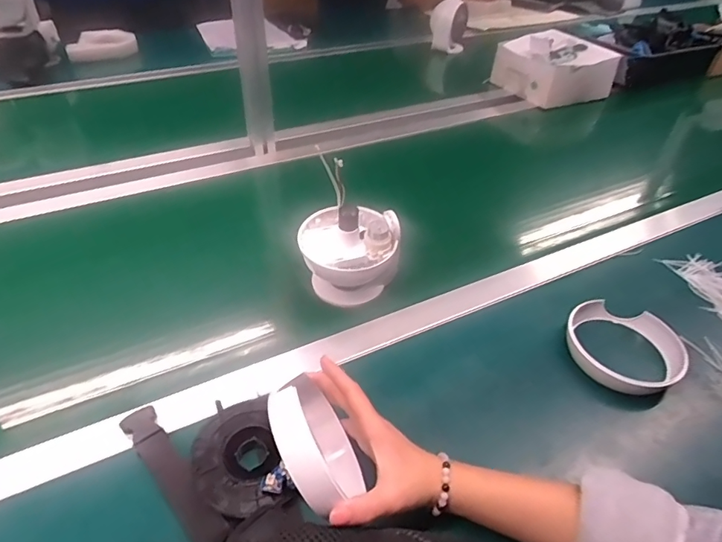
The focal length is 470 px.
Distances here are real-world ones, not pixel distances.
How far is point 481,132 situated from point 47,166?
112.9 centimetres

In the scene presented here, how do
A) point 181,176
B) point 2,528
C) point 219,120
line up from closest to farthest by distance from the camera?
point 2,528, point 181,176, point 219,120

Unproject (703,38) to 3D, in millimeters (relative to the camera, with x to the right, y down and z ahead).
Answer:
(884, -602, 1208)

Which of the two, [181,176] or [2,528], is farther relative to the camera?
[181,176]

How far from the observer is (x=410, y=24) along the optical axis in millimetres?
1814

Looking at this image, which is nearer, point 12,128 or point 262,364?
point 262,364

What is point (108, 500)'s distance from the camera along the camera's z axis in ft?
1.285

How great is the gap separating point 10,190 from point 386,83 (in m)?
0.973

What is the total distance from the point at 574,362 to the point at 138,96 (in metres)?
1.184

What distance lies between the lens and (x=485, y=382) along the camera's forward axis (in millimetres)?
508

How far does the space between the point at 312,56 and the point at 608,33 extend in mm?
785

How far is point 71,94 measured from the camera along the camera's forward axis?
113.2cm

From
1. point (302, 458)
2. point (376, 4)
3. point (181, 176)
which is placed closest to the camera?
point (302, 458)

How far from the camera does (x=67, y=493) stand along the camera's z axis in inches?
15.50

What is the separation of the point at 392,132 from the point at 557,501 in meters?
1.019

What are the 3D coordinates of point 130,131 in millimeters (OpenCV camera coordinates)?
(-620, -376, 1233)

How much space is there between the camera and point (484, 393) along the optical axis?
503 mm

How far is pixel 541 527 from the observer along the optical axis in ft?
1.183

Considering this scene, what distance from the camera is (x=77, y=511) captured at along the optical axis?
385 millimetres

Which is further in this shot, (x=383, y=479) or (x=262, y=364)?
(x=262, y=364)

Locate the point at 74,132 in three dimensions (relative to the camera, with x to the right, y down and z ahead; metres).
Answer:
(-0.744, -0.361, 1.189)

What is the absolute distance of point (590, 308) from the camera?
1.873ft

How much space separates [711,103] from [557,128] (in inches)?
22.00
